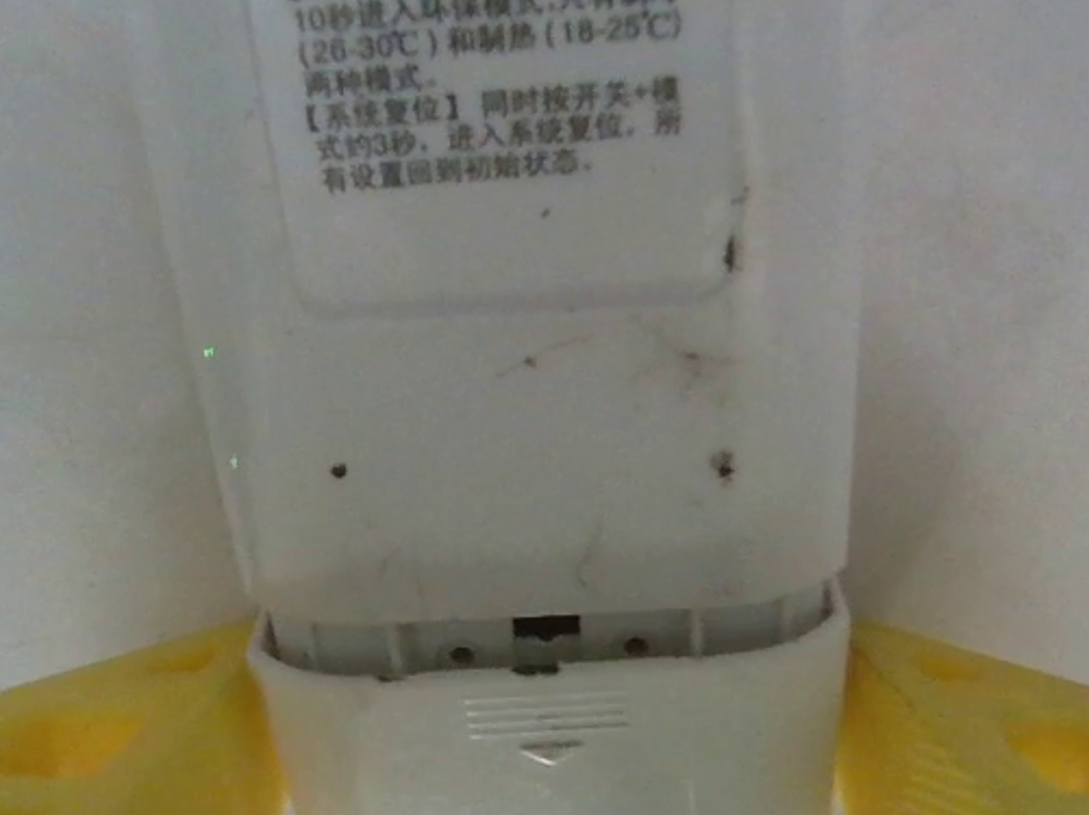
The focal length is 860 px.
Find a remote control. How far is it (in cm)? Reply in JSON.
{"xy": [546, 379], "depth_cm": 6.2}
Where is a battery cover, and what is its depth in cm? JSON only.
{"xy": [540, 740], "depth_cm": 7.3}
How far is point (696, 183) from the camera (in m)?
0.058
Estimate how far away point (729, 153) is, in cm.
5.7
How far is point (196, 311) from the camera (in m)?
0.063
